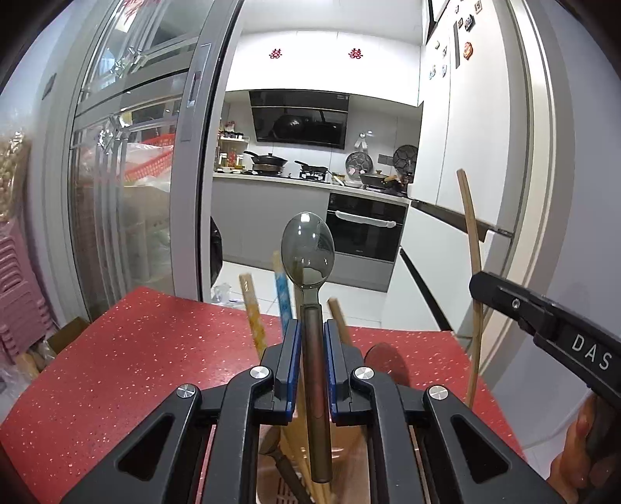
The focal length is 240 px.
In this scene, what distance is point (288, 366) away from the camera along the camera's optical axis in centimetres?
8.3

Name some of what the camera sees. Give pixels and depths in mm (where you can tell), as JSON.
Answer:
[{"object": "glass sliding door", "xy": [128, 175]}, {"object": "spoon", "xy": [309, 248], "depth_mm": 136}, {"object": "counter", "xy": [117, 368]}]

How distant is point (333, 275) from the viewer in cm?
195.1

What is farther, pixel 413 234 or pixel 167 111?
pixel 413 234

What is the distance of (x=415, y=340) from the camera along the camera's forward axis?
45.0cm

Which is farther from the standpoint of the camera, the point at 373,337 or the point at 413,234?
the point at 413,234

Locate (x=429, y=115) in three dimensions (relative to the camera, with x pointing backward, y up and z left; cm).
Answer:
(-91.5, 74.4, -57.8)

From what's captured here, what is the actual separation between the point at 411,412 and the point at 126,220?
2.396 feet

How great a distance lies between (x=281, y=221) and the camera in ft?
6.139

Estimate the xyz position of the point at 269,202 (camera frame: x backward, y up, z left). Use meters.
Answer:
(-1.834, 0.493, 0.343)

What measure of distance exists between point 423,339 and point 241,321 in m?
0.376

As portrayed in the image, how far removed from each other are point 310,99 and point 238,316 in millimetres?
1931

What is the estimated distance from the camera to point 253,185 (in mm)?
1808

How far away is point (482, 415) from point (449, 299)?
15.21 inches

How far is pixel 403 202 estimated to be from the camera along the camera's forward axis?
166.1 centimetres

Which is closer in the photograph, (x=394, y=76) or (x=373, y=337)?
(x=373, y=337)

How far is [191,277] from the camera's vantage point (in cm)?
46.4

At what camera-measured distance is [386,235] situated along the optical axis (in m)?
1.771
